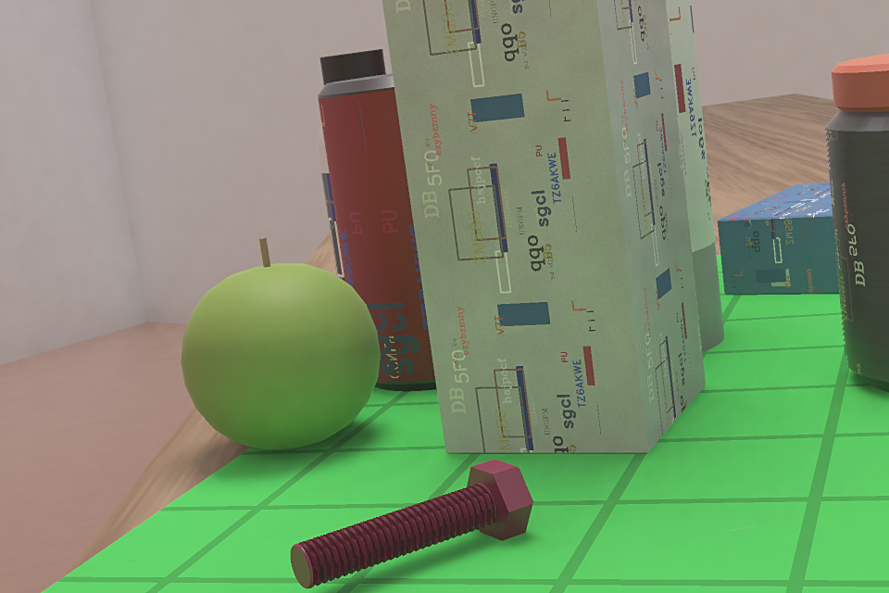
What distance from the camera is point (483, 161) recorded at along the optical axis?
16.78 inches

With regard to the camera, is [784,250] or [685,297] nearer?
[685,297]

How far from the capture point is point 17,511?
2.71 metres

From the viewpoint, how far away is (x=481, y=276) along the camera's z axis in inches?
17.13

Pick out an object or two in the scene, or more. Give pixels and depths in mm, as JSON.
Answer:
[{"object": "bolt", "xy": [420, 525], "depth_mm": 357}]

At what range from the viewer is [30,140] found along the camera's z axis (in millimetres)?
4313

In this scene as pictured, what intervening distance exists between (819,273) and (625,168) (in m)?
0.23

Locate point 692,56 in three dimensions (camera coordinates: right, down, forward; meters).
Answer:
(0.095, -0.092, 0.534)

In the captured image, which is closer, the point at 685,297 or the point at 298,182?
the point at 685,297

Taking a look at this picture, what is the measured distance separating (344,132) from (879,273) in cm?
20.5

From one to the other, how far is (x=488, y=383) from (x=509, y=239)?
48 mm

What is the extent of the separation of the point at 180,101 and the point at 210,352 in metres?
3.94

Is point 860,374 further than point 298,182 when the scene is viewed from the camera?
No

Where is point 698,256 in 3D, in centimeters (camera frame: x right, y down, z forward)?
(9.9, -1.6, 53.8)

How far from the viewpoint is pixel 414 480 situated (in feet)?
1.42

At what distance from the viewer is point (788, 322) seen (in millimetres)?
572

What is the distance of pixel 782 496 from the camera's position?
37.5cm

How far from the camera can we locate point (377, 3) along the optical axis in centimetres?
366.9
